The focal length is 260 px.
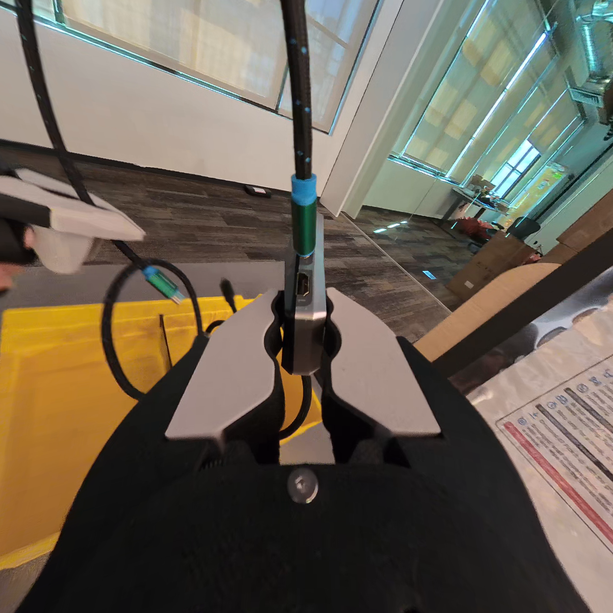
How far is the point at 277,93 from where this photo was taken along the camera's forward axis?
7.881 ft

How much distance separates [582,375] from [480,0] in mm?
4528

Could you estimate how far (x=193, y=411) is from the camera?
6.9 centimetres

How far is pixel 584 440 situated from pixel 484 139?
237.35 inches

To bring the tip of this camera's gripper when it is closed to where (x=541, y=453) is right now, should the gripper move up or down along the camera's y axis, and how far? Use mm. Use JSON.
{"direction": "down", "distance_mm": 138}

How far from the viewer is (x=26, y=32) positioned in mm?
133

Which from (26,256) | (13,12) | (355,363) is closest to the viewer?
(355,363)

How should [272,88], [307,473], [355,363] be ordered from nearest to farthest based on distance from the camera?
[307,473] → [355,363] → [272,88]

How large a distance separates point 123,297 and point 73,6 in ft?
7.754

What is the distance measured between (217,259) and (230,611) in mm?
1891

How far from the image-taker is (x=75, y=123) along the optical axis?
6.051ft

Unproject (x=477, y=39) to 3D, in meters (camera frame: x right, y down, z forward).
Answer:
(2.046, -3.198, 3.083)

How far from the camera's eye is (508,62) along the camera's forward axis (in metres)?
3.578

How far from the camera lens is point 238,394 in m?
0.073

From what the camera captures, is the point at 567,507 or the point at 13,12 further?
the point at 13,12

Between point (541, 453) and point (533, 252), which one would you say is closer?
point (541, 453)

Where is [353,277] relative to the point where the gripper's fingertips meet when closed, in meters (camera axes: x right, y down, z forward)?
(0.433, -0.254, 2.198)

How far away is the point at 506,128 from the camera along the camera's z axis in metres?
4.622

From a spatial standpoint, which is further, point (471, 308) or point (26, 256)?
point (471, 308)

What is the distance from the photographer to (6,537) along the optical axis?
0.681 ft

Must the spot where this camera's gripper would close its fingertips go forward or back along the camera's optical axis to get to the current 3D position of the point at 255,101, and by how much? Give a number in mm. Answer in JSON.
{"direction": "forward", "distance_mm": 2213}

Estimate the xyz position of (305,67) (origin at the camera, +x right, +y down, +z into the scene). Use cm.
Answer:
(0.0, -7.0, 7.6)

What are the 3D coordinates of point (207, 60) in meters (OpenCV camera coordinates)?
(-0.775, -1.914, 2.004)

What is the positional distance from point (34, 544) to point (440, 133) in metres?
5.149

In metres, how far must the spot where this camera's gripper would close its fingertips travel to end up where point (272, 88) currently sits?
2.983

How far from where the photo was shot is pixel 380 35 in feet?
8.039

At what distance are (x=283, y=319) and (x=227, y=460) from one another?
0.064m
